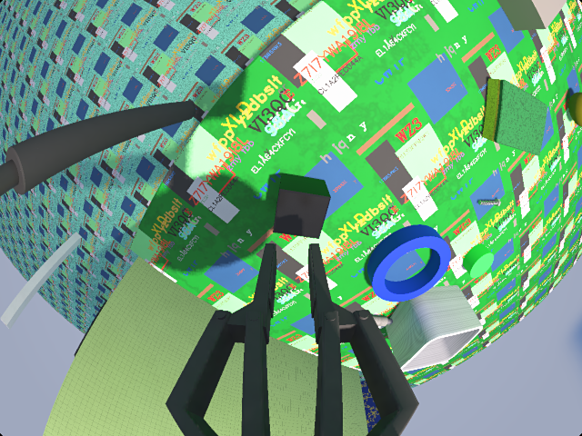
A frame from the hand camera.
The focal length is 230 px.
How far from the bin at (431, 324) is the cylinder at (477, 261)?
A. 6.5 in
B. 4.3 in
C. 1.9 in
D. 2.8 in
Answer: B. 4.3 in
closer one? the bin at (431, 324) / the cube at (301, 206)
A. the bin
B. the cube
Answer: B. the cube
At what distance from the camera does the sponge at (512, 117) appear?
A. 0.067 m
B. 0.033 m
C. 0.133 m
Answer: C. 0.133 m
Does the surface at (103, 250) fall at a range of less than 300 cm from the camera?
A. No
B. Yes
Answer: B. Yes
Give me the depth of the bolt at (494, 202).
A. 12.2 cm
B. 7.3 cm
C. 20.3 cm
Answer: C. 20.3 cm
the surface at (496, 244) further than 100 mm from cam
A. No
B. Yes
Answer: B. Yes
